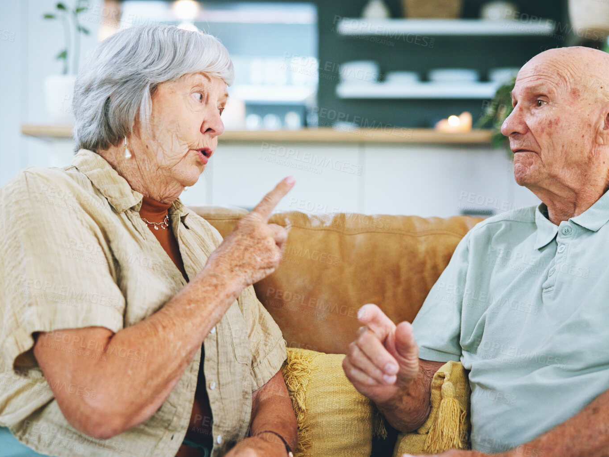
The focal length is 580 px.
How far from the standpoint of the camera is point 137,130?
1.11 meters

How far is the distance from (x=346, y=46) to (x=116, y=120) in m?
4.18

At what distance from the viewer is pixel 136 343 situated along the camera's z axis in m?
0.83

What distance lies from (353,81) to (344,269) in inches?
137

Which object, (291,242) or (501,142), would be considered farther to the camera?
(501,142)

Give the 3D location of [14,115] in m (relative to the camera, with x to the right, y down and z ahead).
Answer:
(-2.17, -0.85, 4.46)

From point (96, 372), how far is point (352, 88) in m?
4.08

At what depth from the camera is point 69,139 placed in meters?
2.89

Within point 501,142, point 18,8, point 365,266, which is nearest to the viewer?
point 365,266

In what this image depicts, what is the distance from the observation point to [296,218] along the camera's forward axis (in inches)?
60.2

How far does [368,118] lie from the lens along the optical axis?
5.09 meters

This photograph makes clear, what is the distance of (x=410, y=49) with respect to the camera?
501 cm

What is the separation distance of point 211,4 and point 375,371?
4786 mm

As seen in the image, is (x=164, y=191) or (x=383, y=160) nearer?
(x=164, y=191)

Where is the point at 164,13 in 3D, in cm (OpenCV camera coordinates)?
(-123, -189, 515)

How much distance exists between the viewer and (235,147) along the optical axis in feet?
9.95

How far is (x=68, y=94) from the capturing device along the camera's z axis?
2.84 meters

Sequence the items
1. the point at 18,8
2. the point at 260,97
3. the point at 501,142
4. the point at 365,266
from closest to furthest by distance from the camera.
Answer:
the point at 365,266
the point at 501,142
the point at 18,8
the point at 260,97

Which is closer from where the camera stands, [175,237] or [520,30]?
[175,237]

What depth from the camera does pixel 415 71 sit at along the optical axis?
5.05m

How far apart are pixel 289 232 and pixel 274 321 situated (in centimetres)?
27

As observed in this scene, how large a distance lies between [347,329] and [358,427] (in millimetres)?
254

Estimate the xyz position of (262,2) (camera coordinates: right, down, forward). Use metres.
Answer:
(-0.37, -1.97, 5.06)
